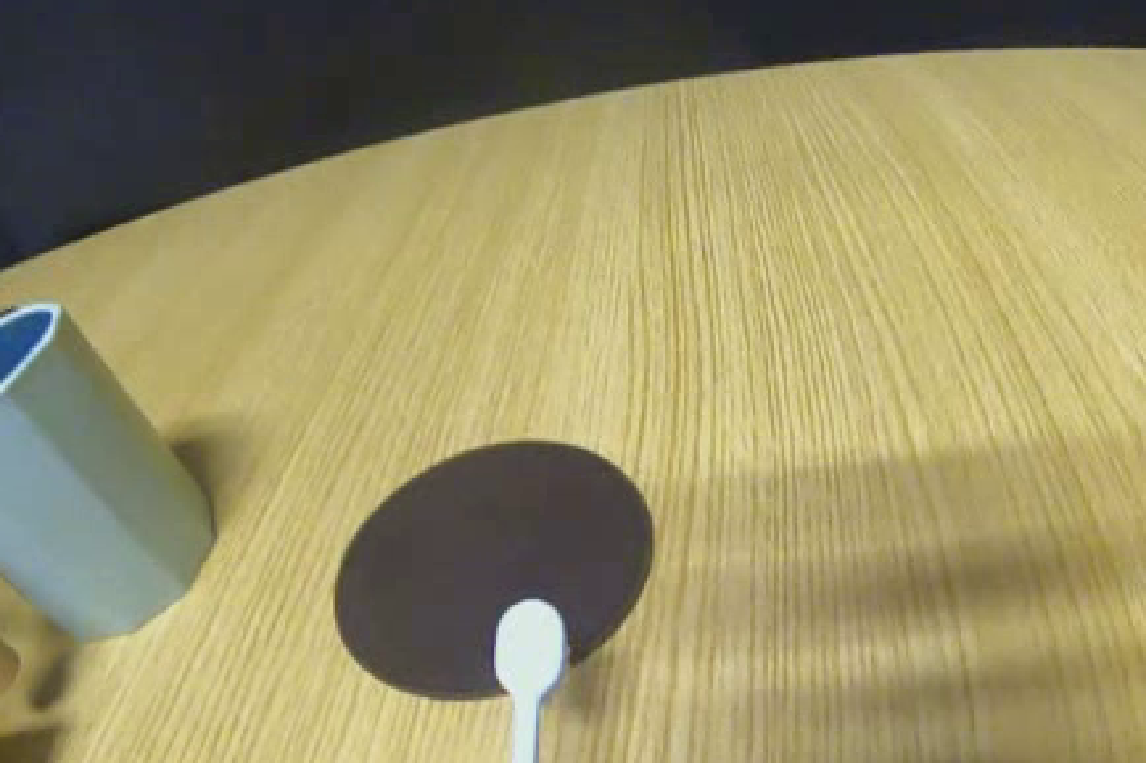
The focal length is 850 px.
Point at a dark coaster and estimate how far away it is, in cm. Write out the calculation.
Position in the image: (513, 526)
Edge pixels: (342, 631), (644, 504)
Apparent size = √((644 - 342)² + (631 - 504)²) = 328 px
Actual size ≈ 8.9 cm
Depth = focal length × actual size / apparent size = 850 × 8.9 / 328 = 23.1 cm
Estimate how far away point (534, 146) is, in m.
0.459
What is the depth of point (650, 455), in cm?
23.9
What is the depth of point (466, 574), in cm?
22.3
